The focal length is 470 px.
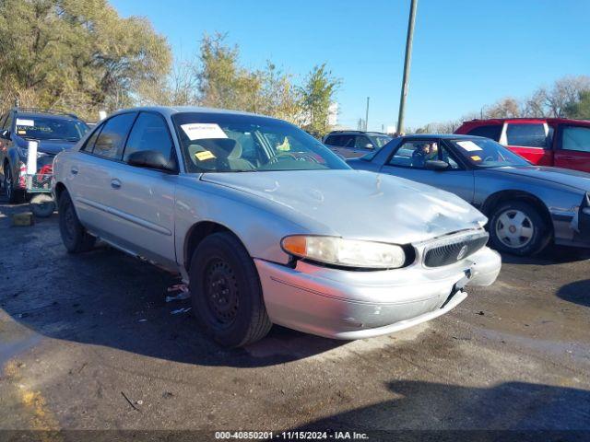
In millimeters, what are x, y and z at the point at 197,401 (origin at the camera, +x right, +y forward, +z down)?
(-502, 2438, 936)

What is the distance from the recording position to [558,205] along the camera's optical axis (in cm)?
503

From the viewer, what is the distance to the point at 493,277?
3.31m

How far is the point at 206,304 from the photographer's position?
122 inches

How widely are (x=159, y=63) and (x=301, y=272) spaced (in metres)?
28.7

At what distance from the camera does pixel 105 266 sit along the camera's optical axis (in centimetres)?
466

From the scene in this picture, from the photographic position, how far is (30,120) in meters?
8.57

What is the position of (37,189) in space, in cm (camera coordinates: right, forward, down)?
(-378, 691, -47)

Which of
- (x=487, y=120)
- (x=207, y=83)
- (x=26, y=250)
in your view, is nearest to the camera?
(x=26, y=250)

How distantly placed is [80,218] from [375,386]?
11.3 ft

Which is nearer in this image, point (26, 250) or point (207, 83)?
point (26, 250)

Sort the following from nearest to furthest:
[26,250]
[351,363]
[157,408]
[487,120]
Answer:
[157,408] → [351,363] → [26,250] → [487,120]

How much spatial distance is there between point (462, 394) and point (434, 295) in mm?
548

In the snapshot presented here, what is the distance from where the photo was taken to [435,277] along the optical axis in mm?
2691

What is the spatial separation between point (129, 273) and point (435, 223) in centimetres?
295

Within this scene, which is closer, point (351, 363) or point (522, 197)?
point (351, 363)

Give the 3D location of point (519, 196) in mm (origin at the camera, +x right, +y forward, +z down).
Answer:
(2585, 5434, -281)

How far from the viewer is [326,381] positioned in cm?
266

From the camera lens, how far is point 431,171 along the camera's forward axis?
6234mm

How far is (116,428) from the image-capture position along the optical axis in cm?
221

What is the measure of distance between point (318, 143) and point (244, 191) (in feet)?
5.33

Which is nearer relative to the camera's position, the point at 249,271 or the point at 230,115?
the point at 249,271

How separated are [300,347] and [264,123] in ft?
6.56
